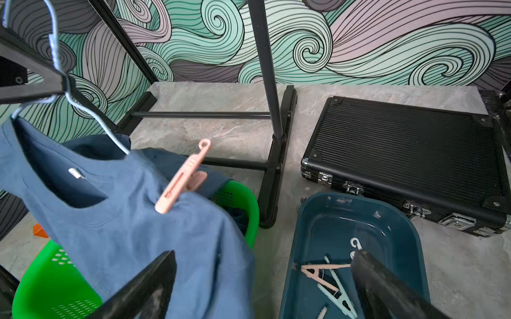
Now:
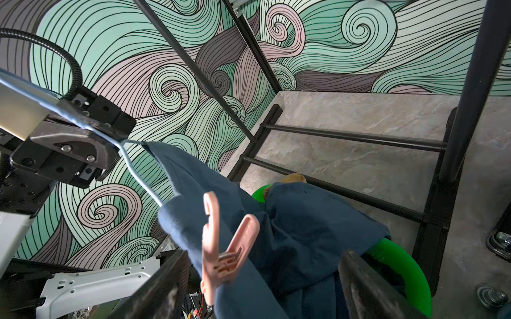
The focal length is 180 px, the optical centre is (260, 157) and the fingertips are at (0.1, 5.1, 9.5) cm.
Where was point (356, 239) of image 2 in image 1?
[208, 185]
